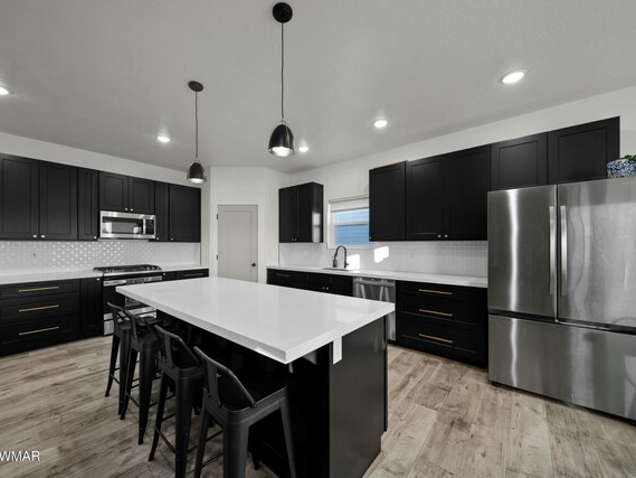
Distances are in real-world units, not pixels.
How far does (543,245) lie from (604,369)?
40.3 inches

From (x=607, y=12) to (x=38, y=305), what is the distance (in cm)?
603

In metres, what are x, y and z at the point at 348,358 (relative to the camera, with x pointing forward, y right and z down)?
(1.43, 0.16, 0.63)

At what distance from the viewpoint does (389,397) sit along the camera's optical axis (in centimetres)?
240

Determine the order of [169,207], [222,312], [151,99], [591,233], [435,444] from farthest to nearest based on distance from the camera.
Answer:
1. [169,207]
2. [151,99]
3. [591,233]
4. [435,444]
5. [222,312]

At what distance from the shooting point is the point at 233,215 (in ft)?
16.6

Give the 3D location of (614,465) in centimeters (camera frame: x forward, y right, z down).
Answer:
(172, 181, 139)

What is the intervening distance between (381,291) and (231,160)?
334cm

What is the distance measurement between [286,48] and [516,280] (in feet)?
9.11

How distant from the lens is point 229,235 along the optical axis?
505 centimetres

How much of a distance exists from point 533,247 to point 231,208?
14.7 ft

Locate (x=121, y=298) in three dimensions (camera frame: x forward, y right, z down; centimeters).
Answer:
(390, -297, 89)

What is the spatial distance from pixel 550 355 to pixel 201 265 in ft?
16.6

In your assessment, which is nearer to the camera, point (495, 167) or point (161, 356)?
point (161, 356)

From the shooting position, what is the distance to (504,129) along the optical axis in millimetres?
3287

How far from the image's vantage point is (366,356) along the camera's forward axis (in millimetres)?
1581

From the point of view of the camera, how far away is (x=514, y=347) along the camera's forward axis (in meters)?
2.54

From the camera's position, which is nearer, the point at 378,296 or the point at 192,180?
the point at 192,180

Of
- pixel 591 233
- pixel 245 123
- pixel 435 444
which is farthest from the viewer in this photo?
pixel 245 123

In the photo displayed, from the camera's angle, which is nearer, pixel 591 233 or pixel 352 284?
pixel 591 233

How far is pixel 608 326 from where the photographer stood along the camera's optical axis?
218 cm

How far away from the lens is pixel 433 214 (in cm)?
350

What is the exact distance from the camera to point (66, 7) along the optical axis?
5.23 ft
